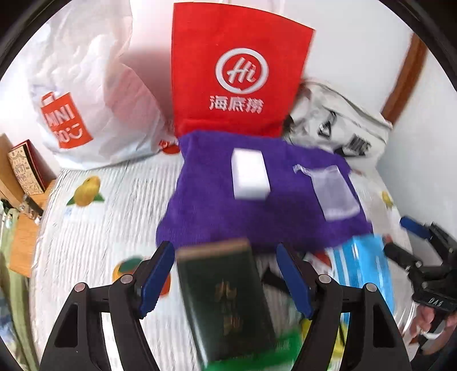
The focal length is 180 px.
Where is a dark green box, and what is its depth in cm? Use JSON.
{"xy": [226, 302], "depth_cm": 13.9}
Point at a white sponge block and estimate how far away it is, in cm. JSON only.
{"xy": [250, 178], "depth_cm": 25.9}
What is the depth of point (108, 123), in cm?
18.6
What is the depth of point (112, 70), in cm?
13.9
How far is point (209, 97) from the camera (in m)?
0.265
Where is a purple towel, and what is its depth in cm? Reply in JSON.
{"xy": [217, 211], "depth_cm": 23.5}
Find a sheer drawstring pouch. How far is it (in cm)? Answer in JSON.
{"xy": [334, 194], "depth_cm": 29.5}
